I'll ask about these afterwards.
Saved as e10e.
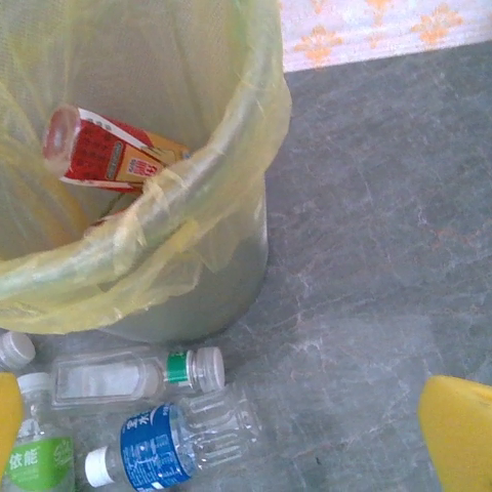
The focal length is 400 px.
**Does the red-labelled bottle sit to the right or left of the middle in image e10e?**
left

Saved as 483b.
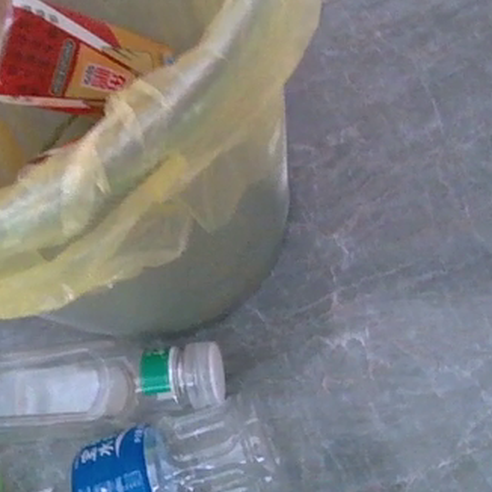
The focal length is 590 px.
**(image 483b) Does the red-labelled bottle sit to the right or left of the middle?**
left

